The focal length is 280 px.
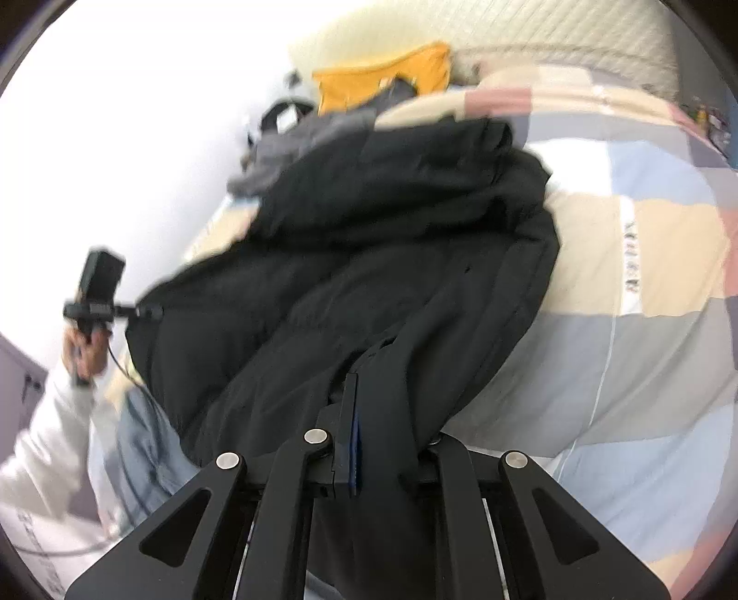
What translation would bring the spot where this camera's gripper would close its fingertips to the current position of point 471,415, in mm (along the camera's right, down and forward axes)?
(103, 68, 123)

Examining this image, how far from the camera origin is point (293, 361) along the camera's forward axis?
0.759ft

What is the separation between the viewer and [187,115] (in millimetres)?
1050

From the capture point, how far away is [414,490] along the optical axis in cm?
6.7

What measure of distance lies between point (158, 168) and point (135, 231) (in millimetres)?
343

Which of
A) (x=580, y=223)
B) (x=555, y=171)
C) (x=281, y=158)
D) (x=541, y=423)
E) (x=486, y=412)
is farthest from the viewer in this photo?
(x=281, y=158)

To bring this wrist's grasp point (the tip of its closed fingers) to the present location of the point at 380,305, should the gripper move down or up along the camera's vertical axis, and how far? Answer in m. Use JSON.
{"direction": "up", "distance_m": 0.039}

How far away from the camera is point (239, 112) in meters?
1.292

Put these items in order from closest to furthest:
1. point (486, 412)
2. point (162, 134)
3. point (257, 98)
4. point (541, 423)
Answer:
point (541, 423) < point (486, 412) < point (162, 134) < point (257, 98)

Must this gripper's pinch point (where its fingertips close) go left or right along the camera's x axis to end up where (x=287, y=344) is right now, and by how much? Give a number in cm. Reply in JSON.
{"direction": "left", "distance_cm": 7.2}

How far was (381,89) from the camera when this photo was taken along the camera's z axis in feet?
2.664

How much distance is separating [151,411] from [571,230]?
2.128ft

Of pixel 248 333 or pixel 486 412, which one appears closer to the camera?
pixel 486 412

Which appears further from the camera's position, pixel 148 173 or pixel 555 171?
pixel 148 173

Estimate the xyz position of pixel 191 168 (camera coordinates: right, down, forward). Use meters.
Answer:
(-0.944, -0.759, 1.183)

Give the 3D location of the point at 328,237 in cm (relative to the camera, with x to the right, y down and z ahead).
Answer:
(-4.6, -8.8, 34.1)

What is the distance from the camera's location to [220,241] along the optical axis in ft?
2.600

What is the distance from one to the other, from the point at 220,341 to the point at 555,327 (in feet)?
1.173

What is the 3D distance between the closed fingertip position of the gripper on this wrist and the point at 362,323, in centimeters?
11.3

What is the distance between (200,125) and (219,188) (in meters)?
0.410

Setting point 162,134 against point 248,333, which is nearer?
point 248,333

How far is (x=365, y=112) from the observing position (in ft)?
2.358

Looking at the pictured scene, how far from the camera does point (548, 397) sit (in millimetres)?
222

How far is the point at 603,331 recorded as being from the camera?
0.222 meters

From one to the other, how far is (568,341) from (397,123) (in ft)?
2.345

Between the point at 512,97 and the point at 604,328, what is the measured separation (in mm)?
636

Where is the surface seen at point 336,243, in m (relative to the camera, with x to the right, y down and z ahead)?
(-0.036, -0.080, 0.339)
